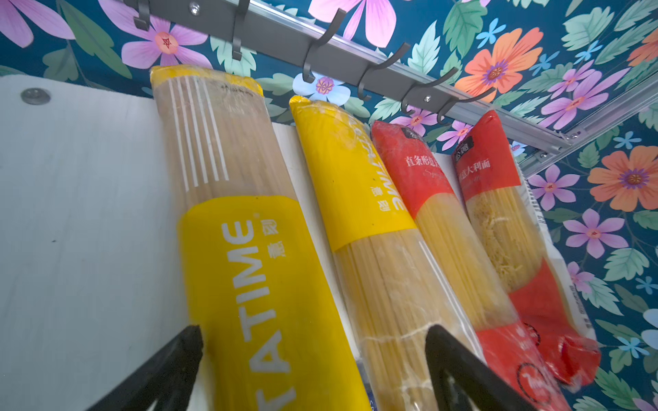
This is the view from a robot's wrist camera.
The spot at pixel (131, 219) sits 135 mm from the camera.
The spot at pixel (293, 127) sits 234 mm from the camera.
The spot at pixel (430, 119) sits 415 mm from the camera.
